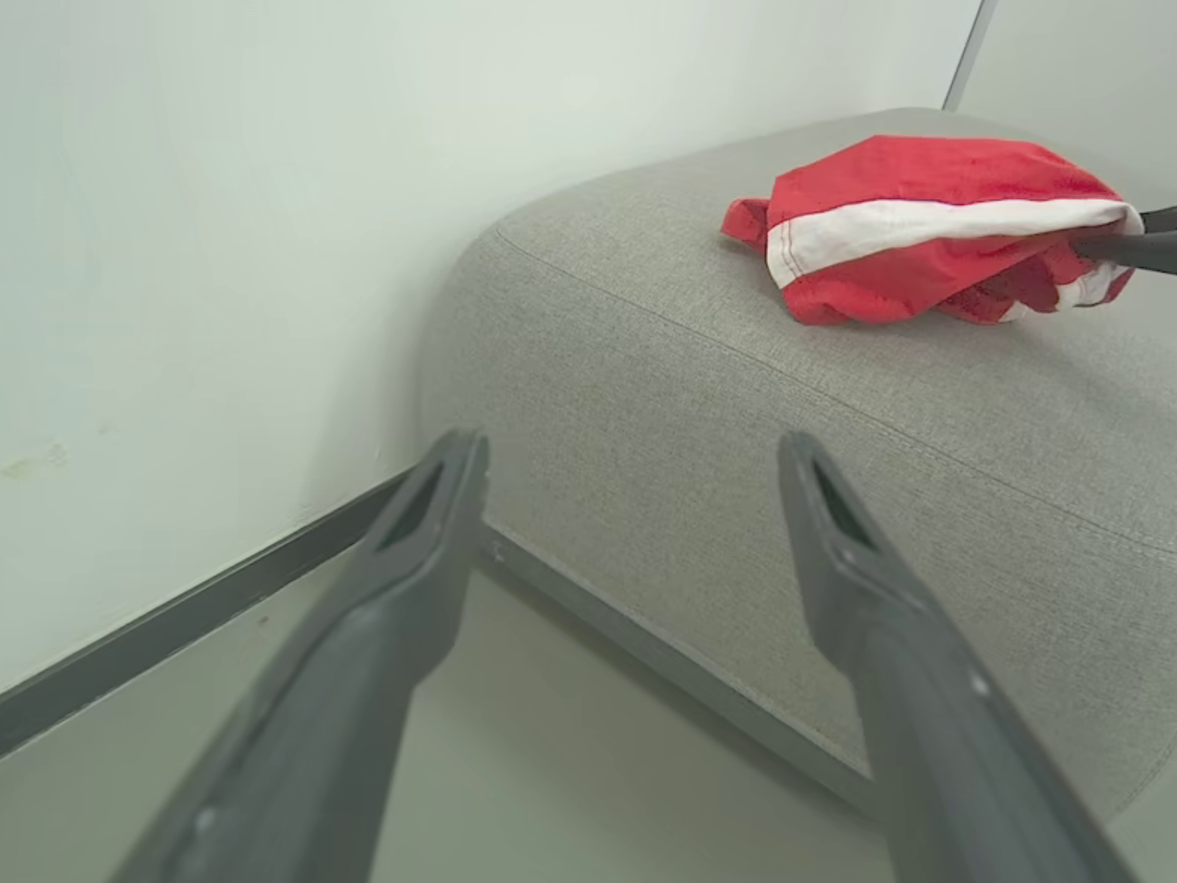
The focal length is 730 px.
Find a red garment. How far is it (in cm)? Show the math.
Pixel: (918, 224)
Opposite edges: (723, 230), (1140, 230)
Apparent size = 1140 - 723 = 417 px
Physical size ~ 23.4 cm
Depth = focal length * physical size / apparent size = 730 * 23.4 / 417 = 41.0 cm
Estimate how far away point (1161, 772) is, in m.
0.379
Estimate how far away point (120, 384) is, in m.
0.428
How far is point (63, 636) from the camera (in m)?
0.472
